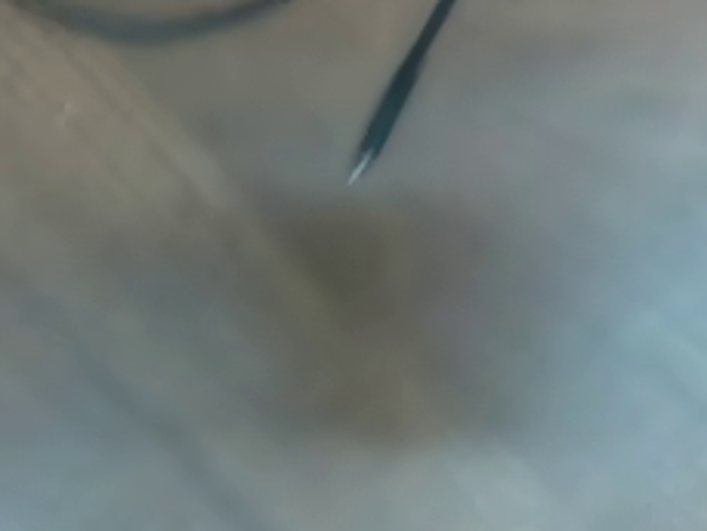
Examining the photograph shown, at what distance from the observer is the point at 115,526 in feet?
1.136

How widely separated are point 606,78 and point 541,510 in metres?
0.148

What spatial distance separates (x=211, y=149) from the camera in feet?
1.117

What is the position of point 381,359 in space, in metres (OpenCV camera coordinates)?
(0.010, 0.032, 0.338)

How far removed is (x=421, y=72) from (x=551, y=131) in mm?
47

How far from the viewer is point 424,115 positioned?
13.19 inches

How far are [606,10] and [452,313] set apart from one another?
11.3cm

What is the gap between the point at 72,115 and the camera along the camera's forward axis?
34.4 cm

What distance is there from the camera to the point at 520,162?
1.093ft

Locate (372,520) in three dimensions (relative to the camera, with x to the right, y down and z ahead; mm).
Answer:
(7, 87, 340)

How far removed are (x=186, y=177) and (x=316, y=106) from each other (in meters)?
0.049

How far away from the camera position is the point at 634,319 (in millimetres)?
332

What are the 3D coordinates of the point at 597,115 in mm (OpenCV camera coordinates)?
(82, -50, 331)

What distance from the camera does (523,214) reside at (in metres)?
0.334

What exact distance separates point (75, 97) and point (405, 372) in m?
0.142

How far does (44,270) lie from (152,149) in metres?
0.054

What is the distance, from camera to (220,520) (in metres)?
0.344

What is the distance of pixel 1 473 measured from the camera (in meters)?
0.349
